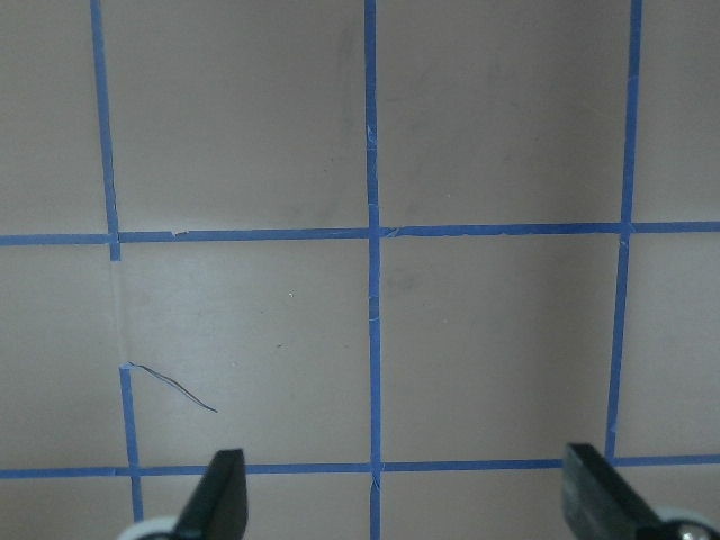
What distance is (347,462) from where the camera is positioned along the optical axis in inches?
20.97

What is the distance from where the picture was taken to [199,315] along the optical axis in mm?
507

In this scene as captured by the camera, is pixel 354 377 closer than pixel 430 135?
No

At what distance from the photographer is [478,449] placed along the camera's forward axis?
20.90 inches

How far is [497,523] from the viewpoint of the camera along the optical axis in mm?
544

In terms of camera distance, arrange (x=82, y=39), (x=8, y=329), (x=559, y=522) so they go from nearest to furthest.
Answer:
1. (x=82, y=39)
2. (x=8, y=329)
3. (x=559, y=522)

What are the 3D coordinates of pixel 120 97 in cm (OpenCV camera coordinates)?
(-21.9, -15.7, 47.4)

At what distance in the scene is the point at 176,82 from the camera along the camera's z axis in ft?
1.549

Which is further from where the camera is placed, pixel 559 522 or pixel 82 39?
pixel 559 522

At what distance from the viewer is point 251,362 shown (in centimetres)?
51.5

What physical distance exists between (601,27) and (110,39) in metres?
0.439

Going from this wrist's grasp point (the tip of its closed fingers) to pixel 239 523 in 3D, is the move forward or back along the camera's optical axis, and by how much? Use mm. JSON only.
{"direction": "back", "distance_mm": 23}

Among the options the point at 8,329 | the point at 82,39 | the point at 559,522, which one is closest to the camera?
the point at 82,39

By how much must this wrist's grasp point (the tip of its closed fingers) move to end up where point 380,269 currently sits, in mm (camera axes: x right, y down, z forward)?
(6, -58, 341)

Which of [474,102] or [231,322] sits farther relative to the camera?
[231,322]

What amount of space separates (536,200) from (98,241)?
414mm

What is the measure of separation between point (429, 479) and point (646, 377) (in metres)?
0.240

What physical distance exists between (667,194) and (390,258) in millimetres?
267

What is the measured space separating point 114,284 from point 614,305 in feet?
1.586

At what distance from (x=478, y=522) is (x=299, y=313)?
0.946ft

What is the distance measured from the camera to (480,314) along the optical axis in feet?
1.669

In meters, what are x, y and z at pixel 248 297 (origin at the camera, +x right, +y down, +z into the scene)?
(-0.110, 0.027, 0.505)

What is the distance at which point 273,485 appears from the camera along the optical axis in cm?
53.6

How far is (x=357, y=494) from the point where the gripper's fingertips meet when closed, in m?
0.416

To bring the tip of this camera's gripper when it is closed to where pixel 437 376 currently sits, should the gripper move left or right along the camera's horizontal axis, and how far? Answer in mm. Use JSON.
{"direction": "right", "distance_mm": 62}

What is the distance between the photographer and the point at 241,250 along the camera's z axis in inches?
19.57

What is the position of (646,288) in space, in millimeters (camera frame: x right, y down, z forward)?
(275, 18, 505)
